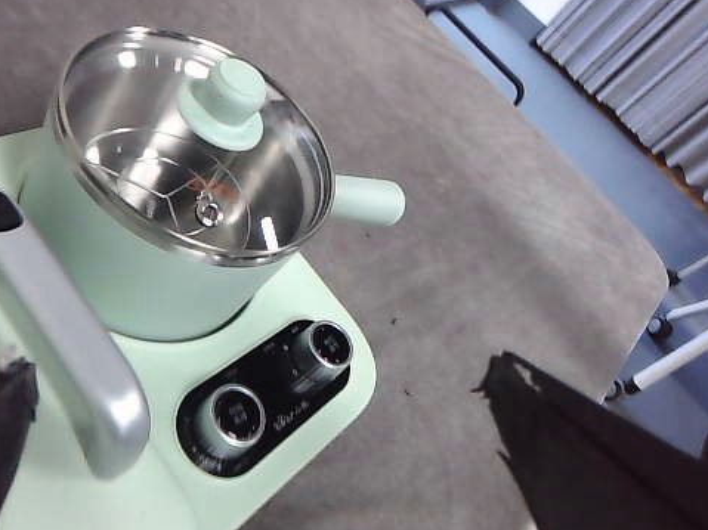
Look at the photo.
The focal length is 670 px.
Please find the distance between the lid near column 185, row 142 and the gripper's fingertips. 236 millimetres
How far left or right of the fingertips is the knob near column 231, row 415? left by 18 millimetres
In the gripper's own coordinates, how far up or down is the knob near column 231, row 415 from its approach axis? down by 146 millimetres
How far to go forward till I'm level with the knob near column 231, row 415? 182 millimetres
